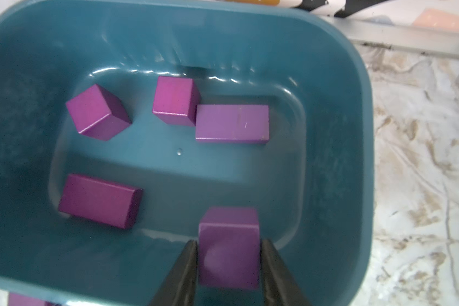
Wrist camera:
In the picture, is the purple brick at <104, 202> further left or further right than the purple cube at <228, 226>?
Left.
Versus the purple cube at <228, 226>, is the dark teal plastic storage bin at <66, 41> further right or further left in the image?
Left.
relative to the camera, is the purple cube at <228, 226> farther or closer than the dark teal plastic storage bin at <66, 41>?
Closer.
